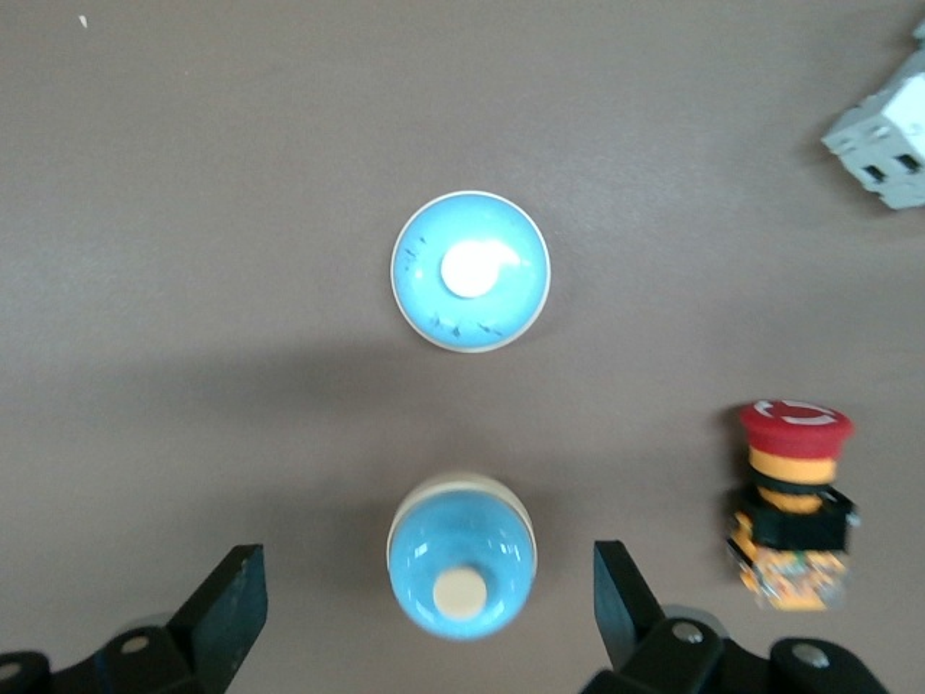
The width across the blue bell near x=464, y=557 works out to 5.7 cm.
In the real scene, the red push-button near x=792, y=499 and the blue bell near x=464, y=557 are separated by 12.4 cm, point to point.
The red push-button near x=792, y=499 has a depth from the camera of 20.7 cm.
